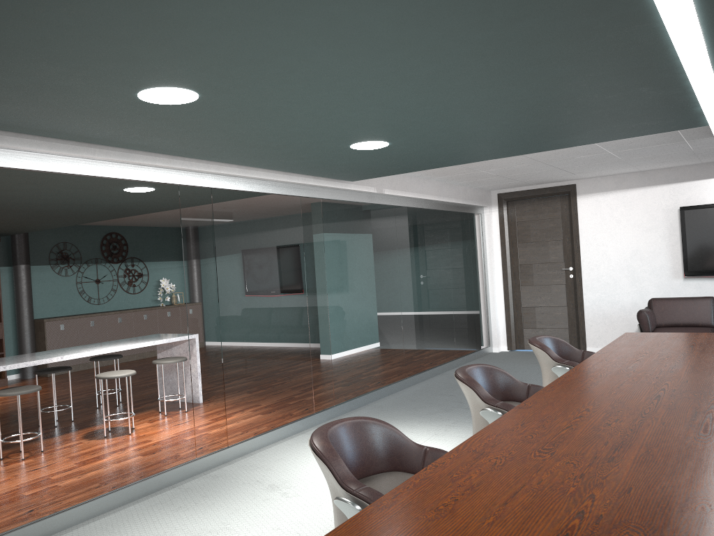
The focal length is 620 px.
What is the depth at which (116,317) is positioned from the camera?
385 inches

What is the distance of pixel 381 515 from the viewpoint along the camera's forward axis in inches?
54.8

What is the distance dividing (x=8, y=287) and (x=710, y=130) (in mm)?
8813

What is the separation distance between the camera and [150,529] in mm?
3162

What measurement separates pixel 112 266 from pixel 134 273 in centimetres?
43

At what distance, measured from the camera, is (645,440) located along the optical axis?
181 centimetres

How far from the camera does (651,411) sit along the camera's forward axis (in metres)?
2.13

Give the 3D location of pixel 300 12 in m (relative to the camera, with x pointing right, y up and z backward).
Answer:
(-0.17, 0.76, -1.84)

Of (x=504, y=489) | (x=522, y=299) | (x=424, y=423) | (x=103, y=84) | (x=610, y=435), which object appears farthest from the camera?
(x=522, y=299)

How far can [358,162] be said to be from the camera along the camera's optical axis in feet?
14.9

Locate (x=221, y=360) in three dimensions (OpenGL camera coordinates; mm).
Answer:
(-933, -636, -4255)

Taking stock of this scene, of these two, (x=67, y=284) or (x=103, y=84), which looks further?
(x=67, y=284)

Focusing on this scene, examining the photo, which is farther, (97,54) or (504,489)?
(97,54)

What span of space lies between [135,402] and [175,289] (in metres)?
4.75

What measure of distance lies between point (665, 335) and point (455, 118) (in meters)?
2.00

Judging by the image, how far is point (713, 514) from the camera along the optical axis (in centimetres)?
128

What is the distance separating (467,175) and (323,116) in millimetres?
3933

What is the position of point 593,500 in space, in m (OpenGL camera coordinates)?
(0.53, -0.52, -1.40)

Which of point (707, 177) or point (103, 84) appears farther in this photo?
point (707, 177)

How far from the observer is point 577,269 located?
25.8ft

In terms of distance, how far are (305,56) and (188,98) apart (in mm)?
650

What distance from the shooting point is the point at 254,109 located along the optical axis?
289 centimetres

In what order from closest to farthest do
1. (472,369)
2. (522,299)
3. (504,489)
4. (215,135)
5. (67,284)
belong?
(504,489)
(472,369)
(215,135)
(522,299)
(67,284)
